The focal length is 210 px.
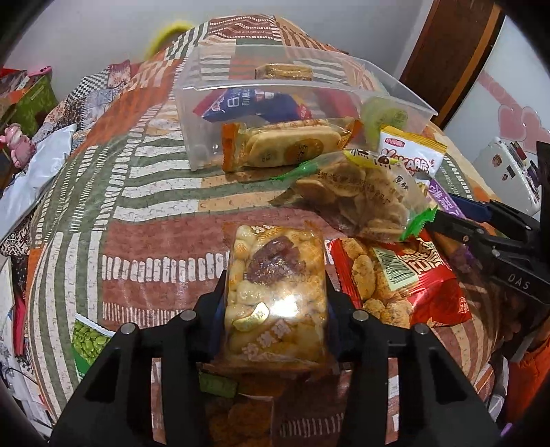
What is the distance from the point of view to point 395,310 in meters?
0.090

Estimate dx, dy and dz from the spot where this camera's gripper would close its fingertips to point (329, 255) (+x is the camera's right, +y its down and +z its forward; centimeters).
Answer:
(3.5, -1.3, 0.3)

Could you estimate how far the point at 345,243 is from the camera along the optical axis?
0.135 m

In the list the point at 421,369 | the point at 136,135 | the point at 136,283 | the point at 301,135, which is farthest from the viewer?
the point at 136,135

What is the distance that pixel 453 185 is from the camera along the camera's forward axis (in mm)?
199

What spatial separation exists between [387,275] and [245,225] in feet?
0.269

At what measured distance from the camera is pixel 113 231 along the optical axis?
12.6 centimetres

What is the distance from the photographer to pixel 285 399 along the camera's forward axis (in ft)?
0.289

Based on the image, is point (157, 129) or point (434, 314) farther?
point (157, 129)

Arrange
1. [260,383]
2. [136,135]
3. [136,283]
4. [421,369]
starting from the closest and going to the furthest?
[421,369] → [260,383] → [136,283] → [136,135]

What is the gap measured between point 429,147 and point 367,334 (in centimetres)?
16.3

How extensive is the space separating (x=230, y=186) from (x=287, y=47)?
0.213m

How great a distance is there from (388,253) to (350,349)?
7.6 centimetres

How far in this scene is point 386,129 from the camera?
6.57 inches

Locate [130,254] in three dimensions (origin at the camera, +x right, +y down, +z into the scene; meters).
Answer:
(-0.103, 0.023, 0.123)

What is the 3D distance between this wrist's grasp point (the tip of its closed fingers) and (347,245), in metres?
0.051

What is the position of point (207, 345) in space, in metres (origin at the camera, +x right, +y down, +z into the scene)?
(-0.025, 0.044, 0.064)

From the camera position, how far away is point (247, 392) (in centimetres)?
8.9

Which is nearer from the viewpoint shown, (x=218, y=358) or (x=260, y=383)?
(x=218, y=358)

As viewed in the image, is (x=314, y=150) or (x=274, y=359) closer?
(x=274, y=359)

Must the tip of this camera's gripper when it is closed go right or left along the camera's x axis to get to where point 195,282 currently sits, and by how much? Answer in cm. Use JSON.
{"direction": "left", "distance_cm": 5.0}

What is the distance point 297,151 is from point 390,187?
72mm

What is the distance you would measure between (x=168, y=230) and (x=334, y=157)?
4.78 inches

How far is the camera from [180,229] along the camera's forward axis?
0.452ft

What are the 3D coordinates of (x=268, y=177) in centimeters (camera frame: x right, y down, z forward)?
(-0.5, -3.5, 16.4)

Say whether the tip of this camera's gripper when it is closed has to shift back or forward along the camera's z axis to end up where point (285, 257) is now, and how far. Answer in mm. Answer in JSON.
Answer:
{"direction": "back", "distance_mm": 34}

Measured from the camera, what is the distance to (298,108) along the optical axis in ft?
0.466
